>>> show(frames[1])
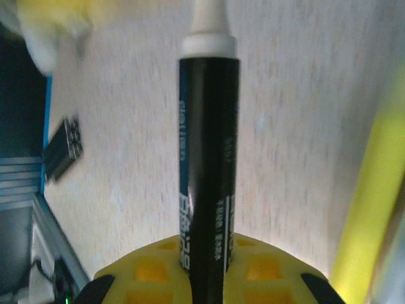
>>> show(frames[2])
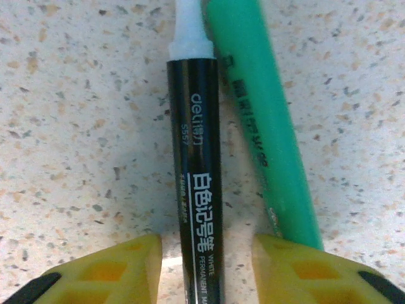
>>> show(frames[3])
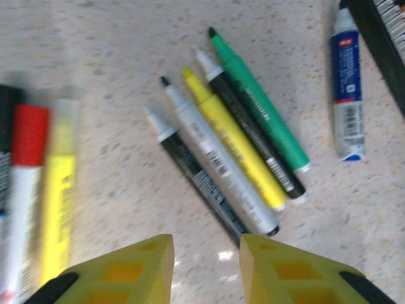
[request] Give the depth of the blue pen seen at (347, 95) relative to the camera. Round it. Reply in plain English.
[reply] 7 inches from the camera.
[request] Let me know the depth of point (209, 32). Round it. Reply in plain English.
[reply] About 7 inches from the camera.
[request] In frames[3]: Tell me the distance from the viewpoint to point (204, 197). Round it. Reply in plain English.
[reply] Its depth is about 7 inches.
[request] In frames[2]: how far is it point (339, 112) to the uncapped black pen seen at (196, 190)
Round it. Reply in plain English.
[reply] I get 2 inches.
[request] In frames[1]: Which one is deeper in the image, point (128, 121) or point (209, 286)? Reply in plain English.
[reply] Point (128, 121) is the more distant one.
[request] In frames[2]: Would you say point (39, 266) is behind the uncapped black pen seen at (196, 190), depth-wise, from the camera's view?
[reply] yes
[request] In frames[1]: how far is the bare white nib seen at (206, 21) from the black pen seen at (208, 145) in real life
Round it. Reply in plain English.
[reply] I'd say 1 inch.
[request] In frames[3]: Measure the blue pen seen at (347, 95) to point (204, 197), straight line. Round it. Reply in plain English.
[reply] About 5 inches apart.
